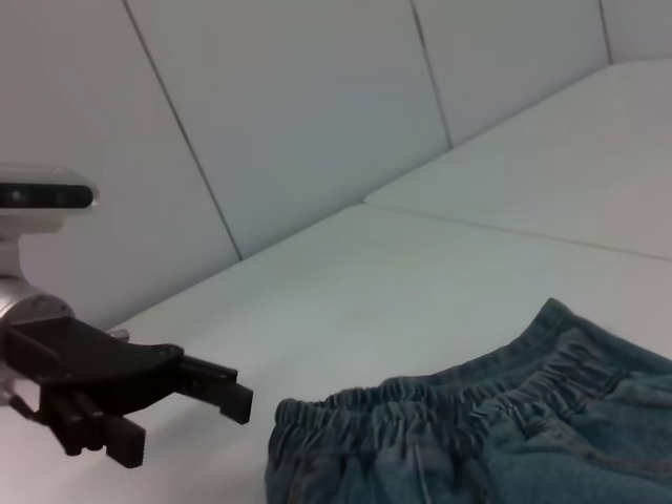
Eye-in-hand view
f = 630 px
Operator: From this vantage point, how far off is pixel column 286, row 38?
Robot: about 0.863 m
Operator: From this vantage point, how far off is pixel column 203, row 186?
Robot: about 0.850 m
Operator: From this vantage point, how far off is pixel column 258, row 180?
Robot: about 0.883 m
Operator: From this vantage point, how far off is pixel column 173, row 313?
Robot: about 0.786 m
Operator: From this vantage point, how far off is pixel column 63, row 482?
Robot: about 0.523 m
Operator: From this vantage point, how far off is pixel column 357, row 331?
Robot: about 0.587 m
